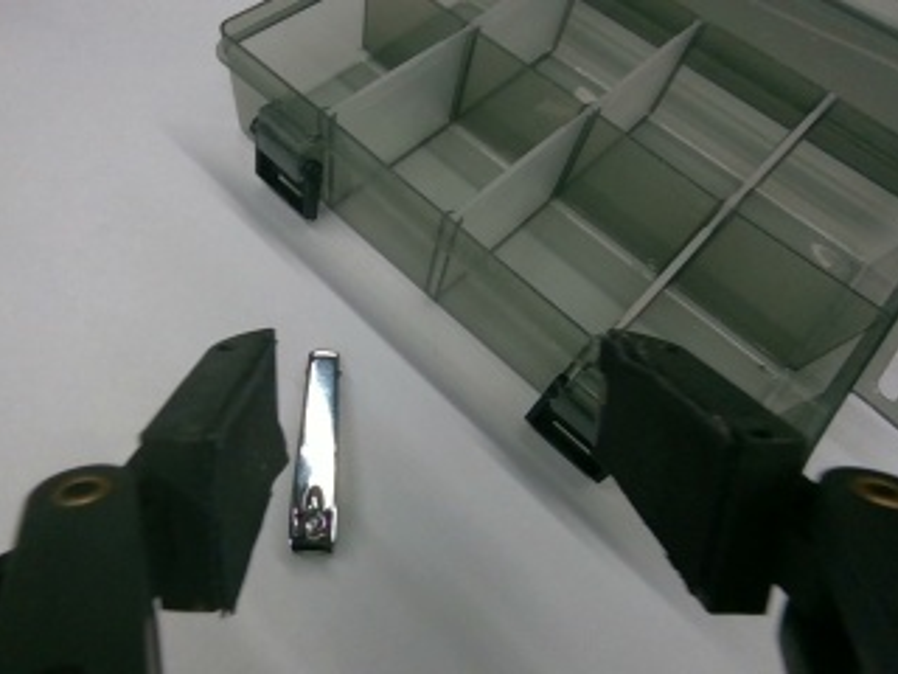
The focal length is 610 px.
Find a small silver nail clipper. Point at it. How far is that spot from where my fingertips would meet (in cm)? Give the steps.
Where the fingertips would meet: pixel (434, 371), depth ≈ 11.2 cm
Small silver nail clipper: pixel (312, 450), depth ≈ 16.4 cm
Forward = object depth - fingertip depth = 16.4 - 11.2 = 5.2 cm
Right of the fingertips ≈ -2.9 cm
Down from the fingertips ≈ 2.4 cm
Distance = √(forward² + right² + down²) = √(5.2² + (-2.9)² + 2.4²) = 6.4 cm
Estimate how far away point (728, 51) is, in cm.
20.5
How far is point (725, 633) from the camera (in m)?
0.156
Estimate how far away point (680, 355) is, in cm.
9.2
